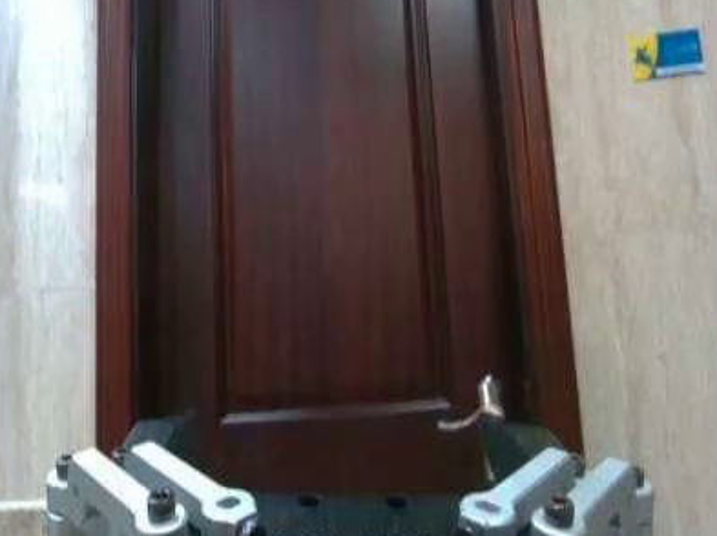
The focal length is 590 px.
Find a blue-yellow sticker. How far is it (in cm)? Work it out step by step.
Position in the image: (663, 55)
Opposite edges: (631, 59), (700, 50)
Size in the image = √((700 − 631)² + (59 − 50)²) = 70 px
True size ≈ 11.9 cm
Depth = focal length × true size ÷ size in the image = 590 × 11.9 ÷ 70 = 100.3 cm
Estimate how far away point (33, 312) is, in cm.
110.8
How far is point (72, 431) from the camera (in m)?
1.079
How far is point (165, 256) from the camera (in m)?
1.183
